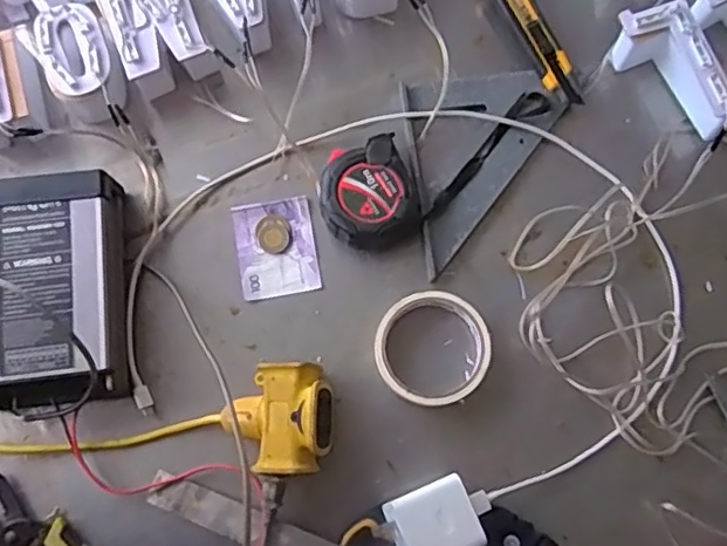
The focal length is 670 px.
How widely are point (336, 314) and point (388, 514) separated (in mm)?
166

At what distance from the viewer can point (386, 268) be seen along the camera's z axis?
558 mm

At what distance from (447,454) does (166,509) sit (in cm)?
22.9

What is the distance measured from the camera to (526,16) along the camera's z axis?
60.0cm

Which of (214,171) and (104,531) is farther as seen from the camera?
(214,171)

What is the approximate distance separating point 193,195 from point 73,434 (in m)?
0.22

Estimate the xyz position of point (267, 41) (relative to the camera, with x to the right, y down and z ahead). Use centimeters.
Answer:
(-8.8, -21.2, 61.6)

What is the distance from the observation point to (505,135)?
1.929 ft

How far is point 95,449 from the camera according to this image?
1.739 ft

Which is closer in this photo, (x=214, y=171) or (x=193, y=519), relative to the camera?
(x=193, y=519)

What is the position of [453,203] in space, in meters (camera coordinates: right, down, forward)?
(0.077, -0.060, 0.570)

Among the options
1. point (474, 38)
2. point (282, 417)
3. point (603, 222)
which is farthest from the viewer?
point (474, 38)

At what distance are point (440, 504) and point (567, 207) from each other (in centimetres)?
27.1

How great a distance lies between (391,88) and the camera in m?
0.62

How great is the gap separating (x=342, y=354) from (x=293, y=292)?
0.07 metres

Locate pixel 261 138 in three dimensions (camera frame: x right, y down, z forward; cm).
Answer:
(-9.0, -11.9, 59.5)

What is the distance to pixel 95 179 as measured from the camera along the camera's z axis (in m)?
0.54

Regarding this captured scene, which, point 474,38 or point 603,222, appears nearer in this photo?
point 603,222

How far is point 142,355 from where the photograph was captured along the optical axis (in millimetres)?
558

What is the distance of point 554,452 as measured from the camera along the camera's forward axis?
543 millimetres

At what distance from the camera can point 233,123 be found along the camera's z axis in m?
0.60

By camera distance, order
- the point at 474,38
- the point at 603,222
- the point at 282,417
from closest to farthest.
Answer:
the point at 282,417 < the point at 603,222 < the point at 474,38

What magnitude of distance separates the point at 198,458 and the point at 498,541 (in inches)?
9.44
